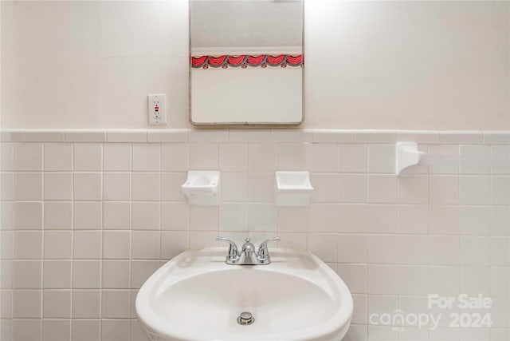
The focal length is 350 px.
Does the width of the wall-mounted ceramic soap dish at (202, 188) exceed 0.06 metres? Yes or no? Yes
